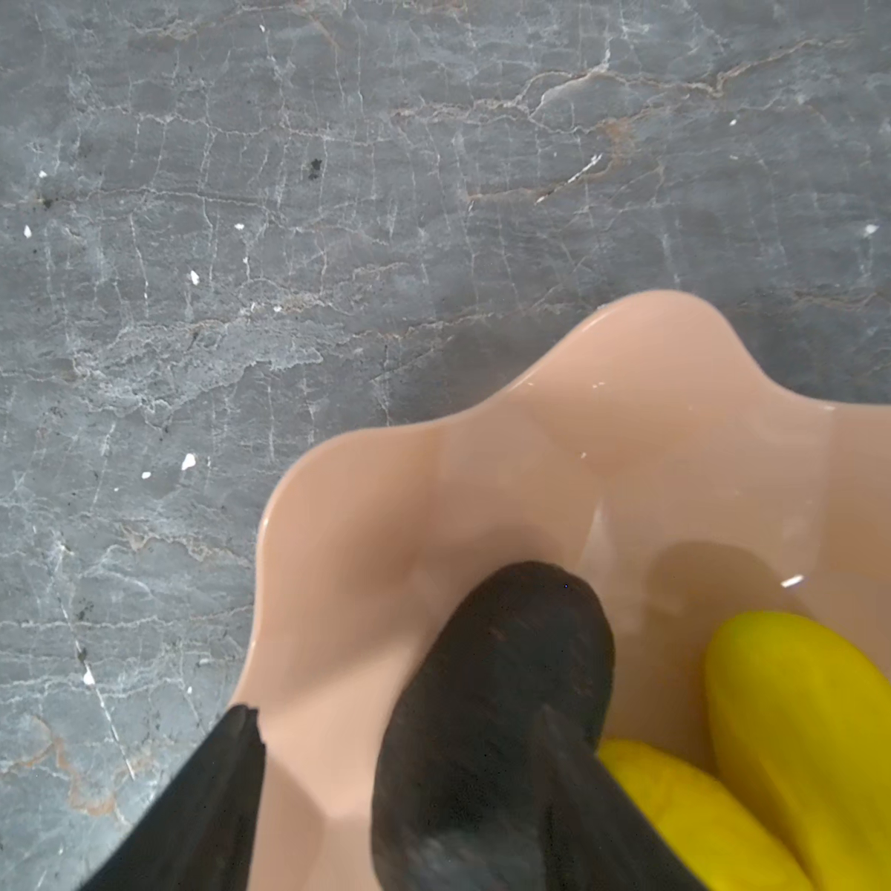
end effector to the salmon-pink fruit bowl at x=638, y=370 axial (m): 0.06
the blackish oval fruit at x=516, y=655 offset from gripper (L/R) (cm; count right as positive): +3
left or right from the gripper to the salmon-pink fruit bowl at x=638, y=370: right
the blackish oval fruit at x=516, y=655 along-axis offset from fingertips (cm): 3
